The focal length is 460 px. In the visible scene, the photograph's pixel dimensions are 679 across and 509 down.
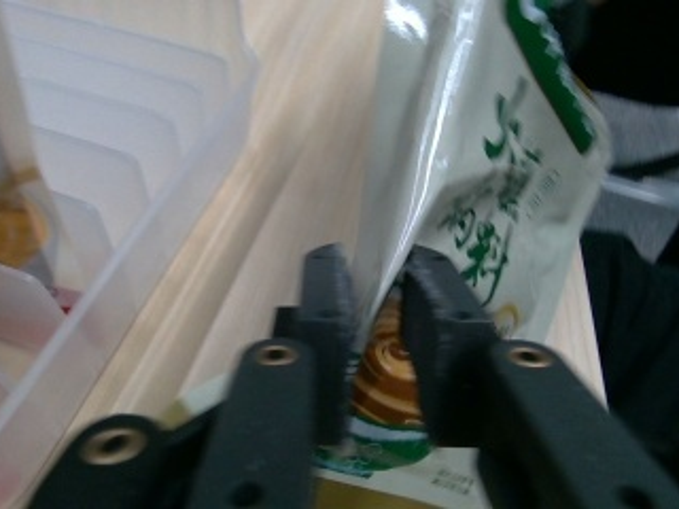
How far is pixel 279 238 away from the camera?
0.22 metres

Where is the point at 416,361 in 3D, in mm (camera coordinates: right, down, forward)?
(15, 21, 90)

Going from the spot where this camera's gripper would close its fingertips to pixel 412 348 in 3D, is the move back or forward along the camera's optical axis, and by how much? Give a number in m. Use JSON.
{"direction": "back", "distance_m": 0.021}

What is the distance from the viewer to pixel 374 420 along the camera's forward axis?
0.398 feet

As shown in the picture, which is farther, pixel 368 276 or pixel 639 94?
pixel 639 94

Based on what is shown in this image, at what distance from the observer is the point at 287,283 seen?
0.21 meters

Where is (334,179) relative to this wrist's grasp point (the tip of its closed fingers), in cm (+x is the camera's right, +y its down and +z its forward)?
(-1.1, -4.9, 14.2)

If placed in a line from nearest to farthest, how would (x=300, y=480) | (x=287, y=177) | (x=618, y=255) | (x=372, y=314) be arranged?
1. (x=300, y=480)
2. (x=372, y=314)
3. (x=287, y=177)
4. (x=618, y=255)

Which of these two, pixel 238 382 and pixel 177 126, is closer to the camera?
pixel 238 382

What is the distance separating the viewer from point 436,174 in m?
0.10

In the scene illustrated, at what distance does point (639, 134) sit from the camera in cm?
144.2

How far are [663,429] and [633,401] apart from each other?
0.02 m

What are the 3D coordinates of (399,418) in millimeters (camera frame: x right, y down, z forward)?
(16, 43, 120)

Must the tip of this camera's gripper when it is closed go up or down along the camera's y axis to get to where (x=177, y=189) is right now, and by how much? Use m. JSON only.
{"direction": "up", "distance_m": 0.032}

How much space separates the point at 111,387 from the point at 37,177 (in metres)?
0.08

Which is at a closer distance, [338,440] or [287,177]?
[338,440]

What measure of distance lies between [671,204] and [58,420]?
1520 mm

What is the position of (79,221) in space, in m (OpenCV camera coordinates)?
(-0.080, -0.010, 0.140)

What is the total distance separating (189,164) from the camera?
178 millimetres

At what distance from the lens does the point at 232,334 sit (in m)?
0.19

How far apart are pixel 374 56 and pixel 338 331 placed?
1.029 feet

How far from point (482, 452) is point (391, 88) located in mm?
79

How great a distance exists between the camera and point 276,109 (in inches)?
11.42

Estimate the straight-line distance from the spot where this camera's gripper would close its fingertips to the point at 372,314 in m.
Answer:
0.01

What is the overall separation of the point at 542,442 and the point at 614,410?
0.853 feet

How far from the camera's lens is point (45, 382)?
12.6 centimetres

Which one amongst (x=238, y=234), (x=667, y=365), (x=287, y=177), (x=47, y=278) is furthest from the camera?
(x=667, y=365)
